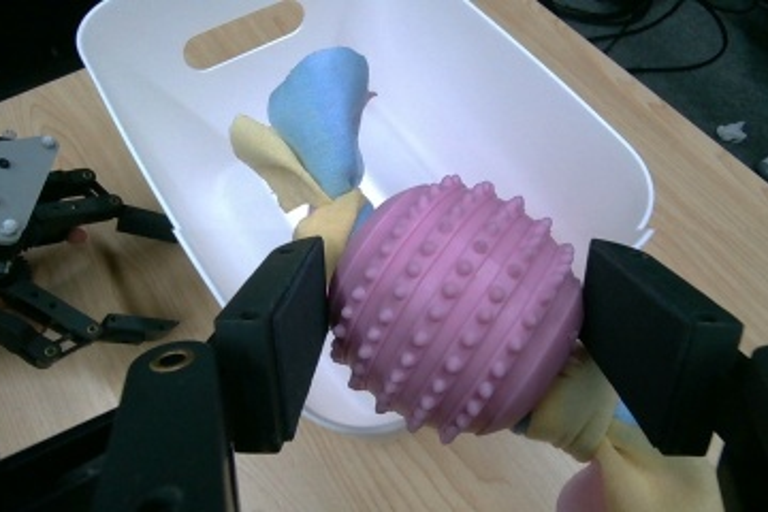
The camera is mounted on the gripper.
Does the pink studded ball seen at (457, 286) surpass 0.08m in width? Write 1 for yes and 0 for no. 0
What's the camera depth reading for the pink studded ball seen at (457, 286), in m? 0.086m
